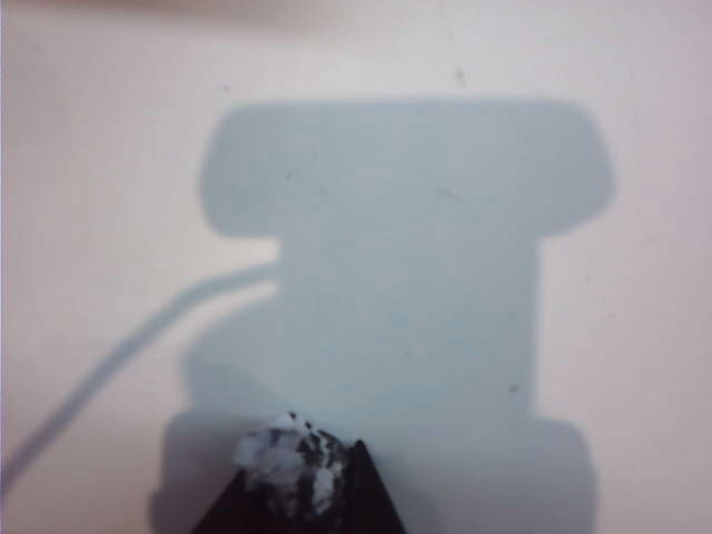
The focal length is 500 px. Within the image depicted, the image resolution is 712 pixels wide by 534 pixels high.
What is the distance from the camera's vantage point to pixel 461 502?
0.102 meters

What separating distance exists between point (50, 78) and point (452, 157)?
81 millimetres

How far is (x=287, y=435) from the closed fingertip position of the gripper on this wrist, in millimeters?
7

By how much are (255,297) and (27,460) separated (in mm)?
60

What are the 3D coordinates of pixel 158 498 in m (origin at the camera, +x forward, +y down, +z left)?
(0.104, 0.048, 0.042)

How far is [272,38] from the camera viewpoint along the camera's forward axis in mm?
98

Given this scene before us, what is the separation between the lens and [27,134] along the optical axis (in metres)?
0.101

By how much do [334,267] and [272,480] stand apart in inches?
1.56

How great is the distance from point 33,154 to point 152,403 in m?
0.055

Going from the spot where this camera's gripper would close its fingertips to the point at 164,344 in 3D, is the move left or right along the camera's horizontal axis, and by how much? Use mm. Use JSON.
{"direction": "left", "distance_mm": 31}

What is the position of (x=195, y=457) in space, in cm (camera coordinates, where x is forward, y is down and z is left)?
(10.4, 3.9, 3.4)

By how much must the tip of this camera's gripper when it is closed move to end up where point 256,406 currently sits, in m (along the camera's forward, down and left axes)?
(0.006, -0.009, 0.012)

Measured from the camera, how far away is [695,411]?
3.86 inches

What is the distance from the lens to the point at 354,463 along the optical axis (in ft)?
0.295

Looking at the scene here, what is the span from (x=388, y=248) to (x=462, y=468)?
0.046 m

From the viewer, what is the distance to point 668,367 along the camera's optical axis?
0.320 feet

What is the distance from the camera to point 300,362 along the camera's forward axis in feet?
0.332

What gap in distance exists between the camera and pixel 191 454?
10.4cm

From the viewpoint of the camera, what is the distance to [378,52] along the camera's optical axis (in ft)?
0.318

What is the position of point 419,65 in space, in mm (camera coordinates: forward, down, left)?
(97, -38, -11)
